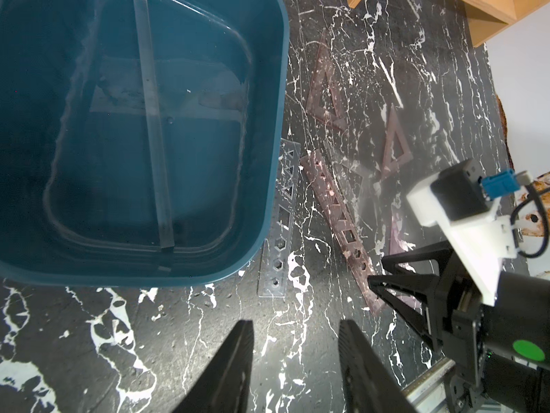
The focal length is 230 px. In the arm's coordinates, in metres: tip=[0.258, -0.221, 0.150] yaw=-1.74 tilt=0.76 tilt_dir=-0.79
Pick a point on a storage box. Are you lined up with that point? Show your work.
Storage box: pixel (29, 160)
Spot straight below the gripper: (225, 278)
Error right in the image ≈ -0.135 m
Error up in the image ≈ 0.085 m
Image right, in the arm's axes = (cos(yaw), sin(yaw)) = (cos(-1.74), sin(-1.74)) = (-0.168, -0.986)
Image up, in the arm's axes = (-sin(yaw), cos(yaw)) = (0.986, -0.168)
Move = error right × image right + error up × image up = -0.135 × (-0.168, -0.986) + 0.085 × (0.986, -0.168) = (0.106, 0.119) m
New position = tip + move = (0.258, -0.221) + (0.106, 0.119) = (0.364, -0.102) m
Distance to move = √(0.106² + 0.119²) = 0.159 m
Lined up (within 0.02 m)? 0.159 ≥ 0.02, so no
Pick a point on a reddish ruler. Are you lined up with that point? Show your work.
Reddish ruler: pixel (336, 221)
Spot straight below the gripper: (225, 278)
Error right in the image ≈ 0.129 m
Error up in the image ≈ 0.052 m
Image right, in the arm's axes = (cos(yaw), sin(yaw)) = (cos(-1.74), sin(-1.74)) = (-0.168, -0.986)
Image up, in the arm's axes = (-sin(yaw), cos(yaw)) = (0.986, -0.168)
Move = error right × image right + error up × image up = 0.129 × (-0.168, -0.986) + 0.052 × (0.986, -0.168) = (0.030, -0.136) m
New position = tip + move = (0.258, -0.221) + (0.030, -0.136) = (0.288, -0.357) m
Distance to move = √(0.030² + (-0.136)²) = 0.139 m
Lined up (within 0.02 m)? 0.139 ≥ 0.02, so no
